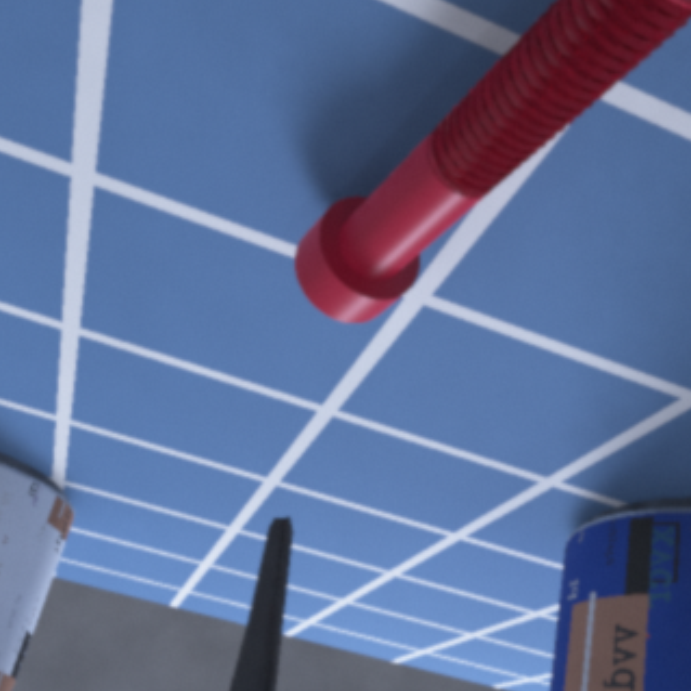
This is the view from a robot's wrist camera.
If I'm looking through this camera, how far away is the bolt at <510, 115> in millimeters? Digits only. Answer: 94
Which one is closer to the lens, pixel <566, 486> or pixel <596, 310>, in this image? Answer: pixel <596, 310>
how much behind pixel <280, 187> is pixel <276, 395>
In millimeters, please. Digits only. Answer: 62
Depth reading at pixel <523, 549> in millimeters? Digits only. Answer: 249
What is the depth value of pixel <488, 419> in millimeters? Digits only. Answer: 183
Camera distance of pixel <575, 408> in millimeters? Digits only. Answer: 171
